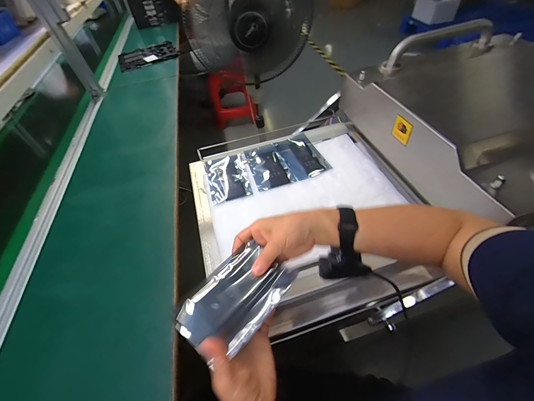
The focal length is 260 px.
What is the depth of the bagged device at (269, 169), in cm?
65.6
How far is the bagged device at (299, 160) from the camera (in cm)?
67.5
